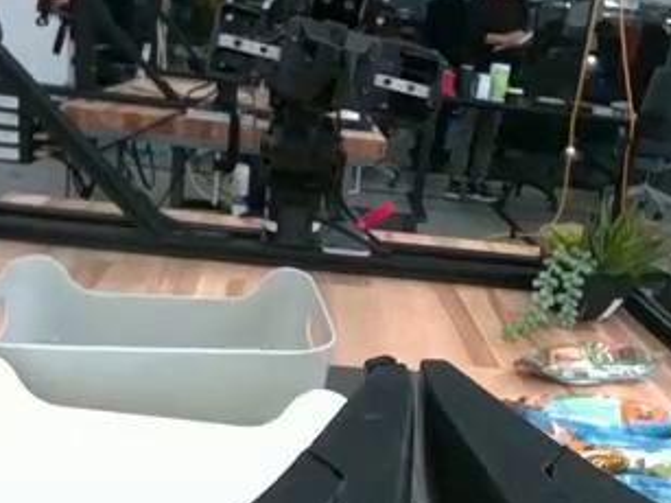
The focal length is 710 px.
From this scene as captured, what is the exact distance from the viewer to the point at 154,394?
35.9 cm

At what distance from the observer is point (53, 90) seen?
1.793 metres

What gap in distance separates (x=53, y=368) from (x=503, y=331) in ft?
1.373

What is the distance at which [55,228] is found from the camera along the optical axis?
29.48 inches

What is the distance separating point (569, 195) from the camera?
485.8cm

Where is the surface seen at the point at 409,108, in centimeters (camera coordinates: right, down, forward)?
(6.2, -11.8, 59.2)

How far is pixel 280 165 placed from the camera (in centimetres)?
72.4

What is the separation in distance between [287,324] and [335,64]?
20.4 cm

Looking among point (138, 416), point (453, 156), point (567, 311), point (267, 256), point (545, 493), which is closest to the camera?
point (545, 493)

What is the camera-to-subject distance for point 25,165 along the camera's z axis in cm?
182.3

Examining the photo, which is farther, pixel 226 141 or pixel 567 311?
pixel 226 141

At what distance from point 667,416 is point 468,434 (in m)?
0.475

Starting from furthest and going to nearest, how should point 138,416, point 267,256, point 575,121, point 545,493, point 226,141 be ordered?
point 575,121 > point 226,141 > point 267,256 > point 138,416 > point 545,493

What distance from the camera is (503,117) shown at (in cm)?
461.8

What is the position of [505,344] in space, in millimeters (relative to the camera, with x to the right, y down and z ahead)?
(151, 82, 624)

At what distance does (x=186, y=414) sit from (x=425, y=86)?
352 mm

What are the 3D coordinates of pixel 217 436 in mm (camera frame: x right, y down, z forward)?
(-57, 89, 344)

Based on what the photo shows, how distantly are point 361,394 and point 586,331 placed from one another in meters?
0.633

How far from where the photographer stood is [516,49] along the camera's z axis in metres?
4.303

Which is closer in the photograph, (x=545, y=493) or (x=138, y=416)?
(x=545, y=493)

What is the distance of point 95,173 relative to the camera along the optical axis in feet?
2.362

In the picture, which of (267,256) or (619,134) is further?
(619,134)

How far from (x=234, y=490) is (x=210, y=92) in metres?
1.629
